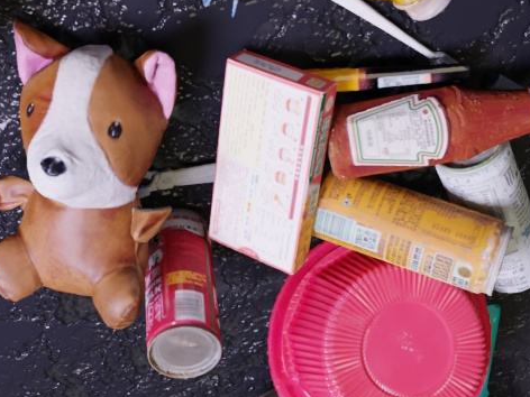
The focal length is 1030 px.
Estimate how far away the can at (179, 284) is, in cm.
77.7
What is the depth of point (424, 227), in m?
0.747
